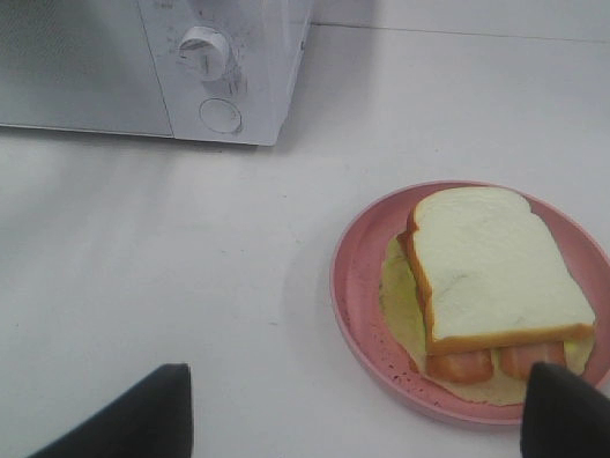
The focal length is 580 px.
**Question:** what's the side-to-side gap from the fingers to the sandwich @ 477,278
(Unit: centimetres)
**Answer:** 8.4 cm right, approximately.

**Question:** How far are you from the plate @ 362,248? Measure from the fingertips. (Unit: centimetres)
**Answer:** 33.1 cm away.

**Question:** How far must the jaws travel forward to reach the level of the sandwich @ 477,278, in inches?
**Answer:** 10.0 in from the fingertips.

